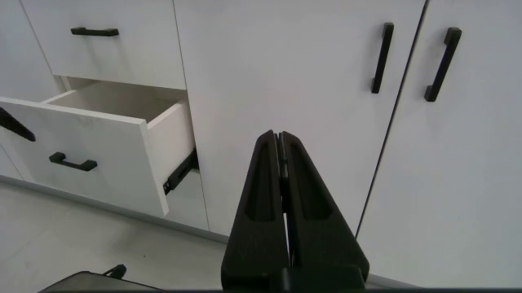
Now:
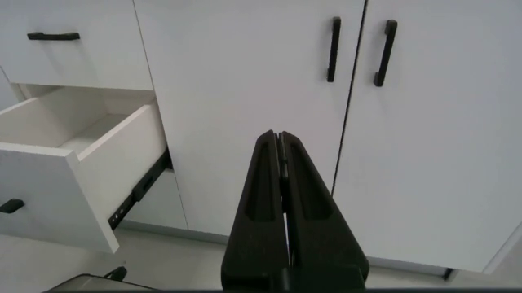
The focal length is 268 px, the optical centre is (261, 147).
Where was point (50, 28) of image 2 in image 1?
[93, 24]
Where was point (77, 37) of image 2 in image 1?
[116, 33]
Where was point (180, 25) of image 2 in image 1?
[218, 25]
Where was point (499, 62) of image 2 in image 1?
out of view
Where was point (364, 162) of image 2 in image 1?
[403, 181]
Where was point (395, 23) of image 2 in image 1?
[458, 31]
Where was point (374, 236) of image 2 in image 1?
[407, 261]
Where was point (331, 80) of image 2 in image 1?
[376, 91]
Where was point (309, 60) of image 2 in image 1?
[353, 68]
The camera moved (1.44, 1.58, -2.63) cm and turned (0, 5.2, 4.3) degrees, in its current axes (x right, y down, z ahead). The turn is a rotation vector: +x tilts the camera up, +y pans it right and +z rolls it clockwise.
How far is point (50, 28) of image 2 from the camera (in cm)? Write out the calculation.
Match in image 1: (93, 24)
Lens distortion: small
With the camera's turn undone = (93, 24) rotated by (0, -5.2, -4.3) degrees = (47, 31)
Shift in x = 47 - 50 = -3 px, too small to triangulate
Estimated depth ≈ 53.5 cm
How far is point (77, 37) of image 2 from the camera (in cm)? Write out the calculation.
Match in image 1: (116, 33)
Lens distortion: small
With the camera's turn undone = (116, 33) rotated by (0, -5.2, -4.3) degrees = (74, 39)
Shift in x = 74 - 77 = -3 px, too small to triangulate
Estimated depth ≈ 52.5 cm
